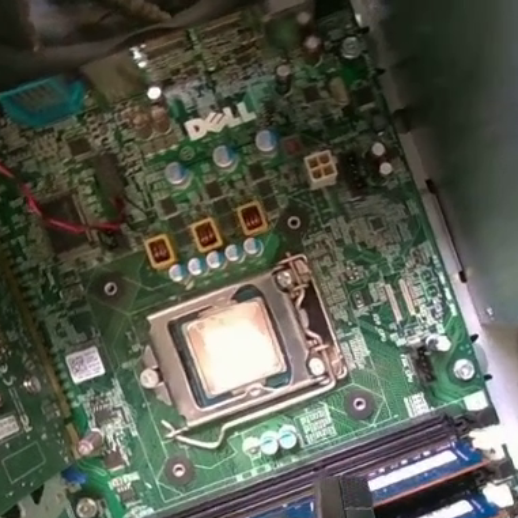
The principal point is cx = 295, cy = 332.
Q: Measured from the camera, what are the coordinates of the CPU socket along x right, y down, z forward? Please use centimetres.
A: (-2.0, 0.8, 20.4)
